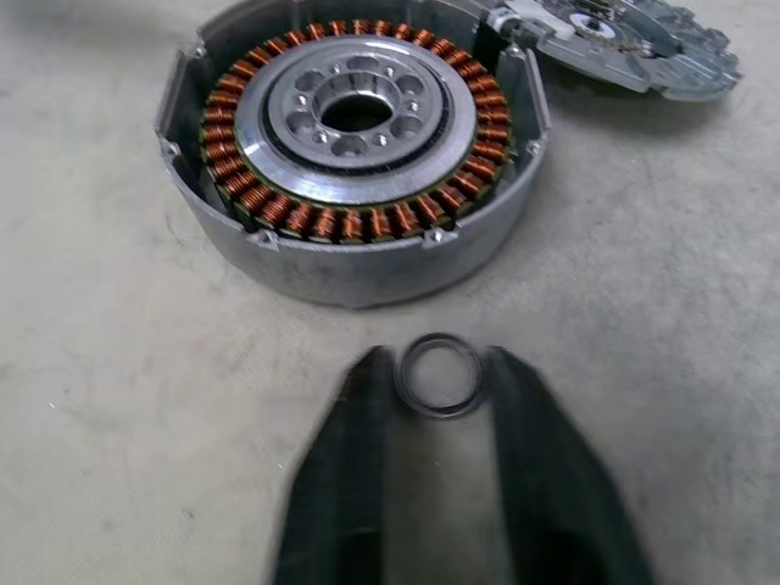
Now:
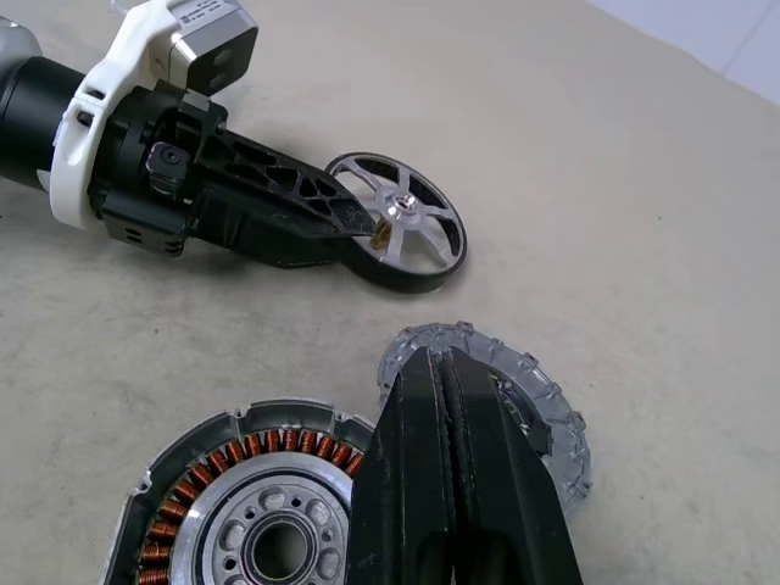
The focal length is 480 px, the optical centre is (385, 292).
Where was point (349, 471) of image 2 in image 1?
[433, 50]
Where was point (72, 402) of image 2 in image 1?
[124, 49]
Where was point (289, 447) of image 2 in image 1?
[359, 32]
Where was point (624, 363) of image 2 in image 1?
out of view
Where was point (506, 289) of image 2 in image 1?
out of view
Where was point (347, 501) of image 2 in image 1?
[432, 70]
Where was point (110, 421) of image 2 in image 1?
[165, 62]
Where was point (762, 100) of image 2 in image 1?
out of view
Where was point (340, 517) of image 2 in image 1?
[424, 80]
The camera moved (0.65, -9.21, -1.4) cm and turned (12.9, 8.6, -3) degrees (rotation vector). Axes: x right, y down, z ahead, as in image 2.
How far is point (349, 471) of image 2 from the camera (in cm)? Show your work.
Same point in image 1: (433, 50)
Lens distortion: small
With the camera's turn undone = (433, 50) rotated by (-12.9, -8.6, 3) degrees = (368, 175)
Shift in y = 175 - 471 = -296 px
Pixels from centre = 175 - 292 = -117 px
Depth = (focal length * move down - pixels from centre * move ahead) / shift = (480 * (-9.21) - (-117) * (-1.4)) / (-296) = (-4420.8 - 163.8) / (-296) = -4584.6 / (-296) = 15.5 cm
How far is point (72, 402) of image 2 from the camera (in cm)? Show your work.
Same point in image 1: (124, 49)
Lens distortion: small
With the camera's turn undone = (124, 49) rotated by (-12.9, -8.6, 3) degrees = (62, 143)
Shift in y = 143 - 402 = -259 px
Pixels from centre = 143 - 292 = -149 px
Depth = (focal length * move down - pixels from centre * move ahead) / shift = (480 * (-9.21) - (-149) * (-1.4)) / (-259) = (-4420.8 - 208.6) / (-259) = -4629.4 / (-259) = 17.9 cm
